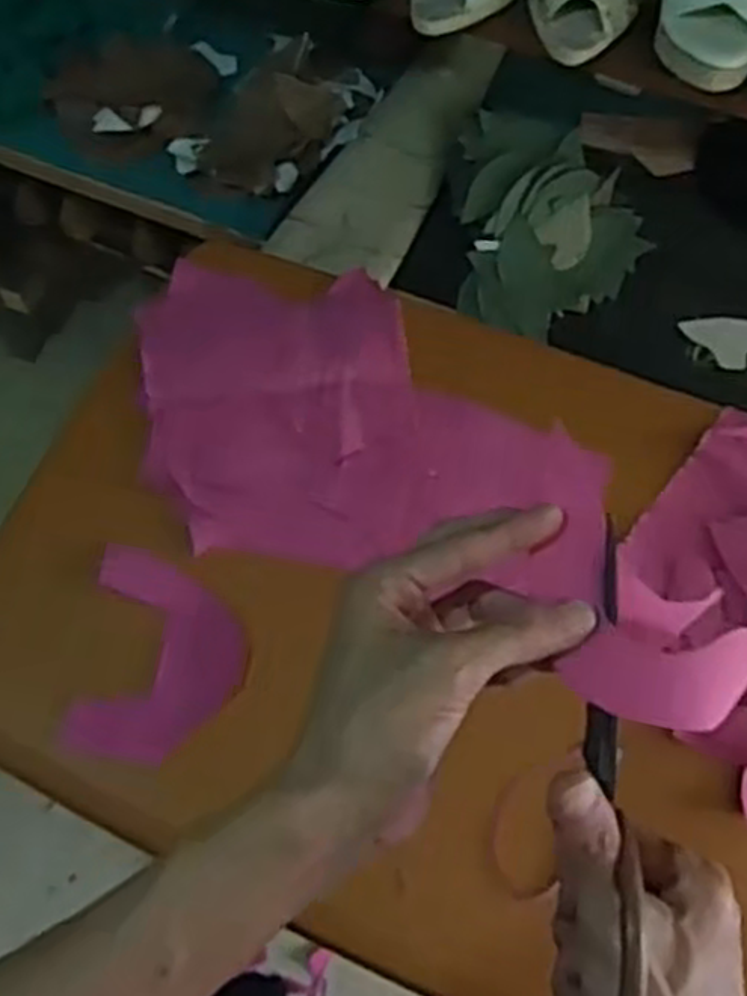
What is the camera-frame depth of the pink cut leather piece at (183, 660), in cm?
79.3
